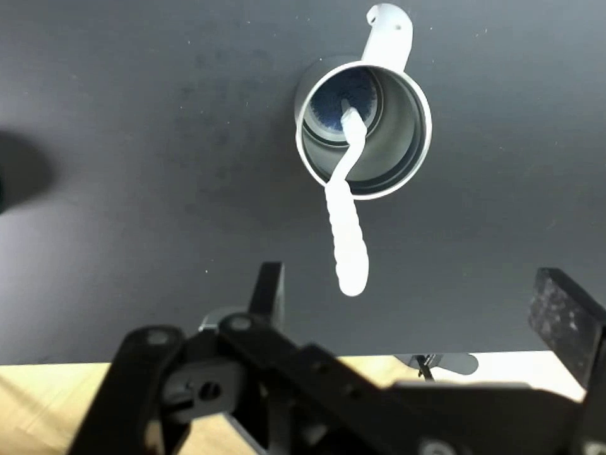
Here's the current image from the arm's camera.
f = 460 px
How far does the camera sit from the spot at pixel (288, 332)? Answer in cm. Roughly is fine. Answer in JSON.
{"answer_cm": 61}

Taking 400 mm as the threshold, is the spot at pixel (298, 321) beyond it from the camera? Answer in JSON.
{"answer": true}

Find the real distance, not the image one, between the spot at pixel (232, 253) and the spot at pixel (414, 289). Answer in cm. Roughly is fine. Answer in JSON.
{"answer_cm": 23}

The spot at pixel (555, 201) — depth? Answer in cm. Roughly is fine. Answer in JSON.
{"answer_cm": 55}

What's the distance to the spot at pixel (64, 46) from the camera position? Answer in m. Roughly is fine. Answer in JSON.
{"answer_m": 0.49}

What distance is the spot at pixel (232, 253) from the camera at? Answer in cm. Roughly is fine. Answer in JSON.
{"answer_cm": 57}

